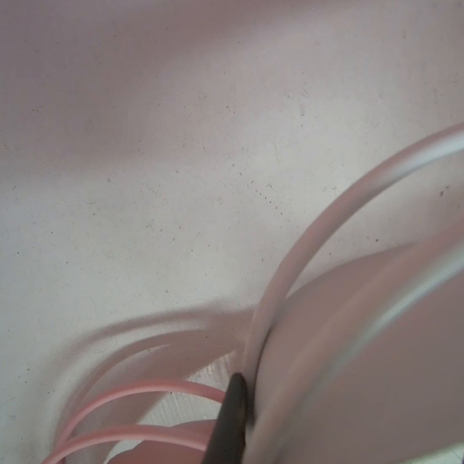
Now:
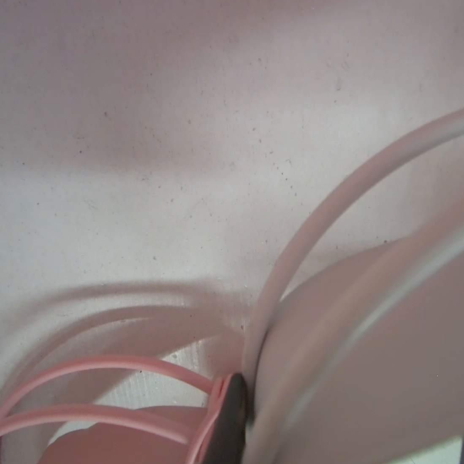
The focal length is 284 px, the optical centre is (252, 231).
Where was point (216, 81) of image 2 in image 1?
[194, 132]
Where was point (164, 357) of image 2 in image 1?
[189, 378]
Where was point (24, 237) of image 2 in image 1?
[60, 291]
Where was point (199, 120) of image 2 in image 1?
[185, 168]
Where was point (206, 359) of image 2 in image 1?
[226, 375]
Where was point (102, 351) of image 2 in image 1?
[136, 379]
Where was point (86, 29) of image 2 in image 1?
[84, 117]
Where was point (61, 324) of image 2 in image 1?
[99, 359]
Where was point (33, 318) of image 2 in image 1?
[76, 357]
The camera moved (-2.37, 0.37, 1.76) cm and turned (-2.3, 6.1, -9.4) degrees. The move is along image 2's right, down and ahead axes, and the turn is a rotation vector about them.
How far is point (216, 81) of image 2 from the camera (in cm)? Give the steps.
Same point in image 1: (194, 132)
Lens distortion: small, but non-square pixels can throw off triangulation
Estimated depth: about 14.3 cm
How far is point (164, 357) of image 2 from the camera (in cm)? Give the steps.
Same point in image 1: (189, 378)
Lens distortion: small, but non-square pixels can throw off triangulation
Estimated depth: about 17.6 cm
